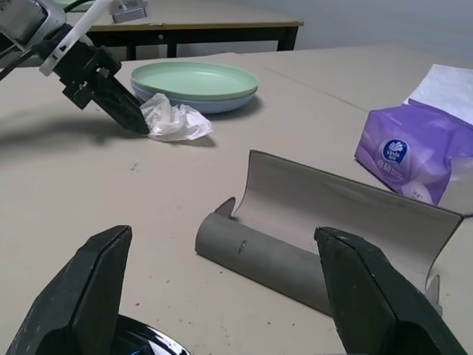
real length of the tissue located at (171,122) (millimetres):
78
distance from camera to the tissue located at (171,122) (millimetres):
402
